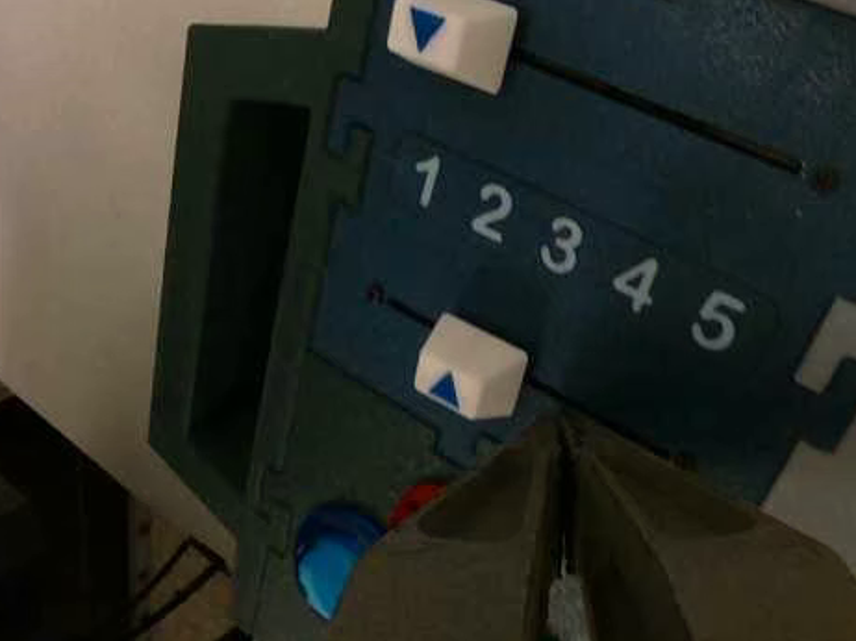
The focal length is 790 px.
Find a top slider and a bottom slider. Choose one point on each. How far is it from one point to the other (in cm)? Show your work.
Top slider: at (451, 43), depth ≈ 12.3 cm
Bottom slider: at (469, 369), depth ≈ 14.0 cm
Difference in the image plane ≈ 5.2 cm
Depth difference = 14.0 - 12.3 = 1.7 cm
Distance = √(difference in the image plane² + depth difference²) = √(5.2² + 1.7²) = 5.5 cm
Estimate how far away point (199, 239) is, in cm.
18.5
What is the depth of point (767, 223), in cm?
12.3
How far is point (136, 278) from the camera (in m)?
0.336
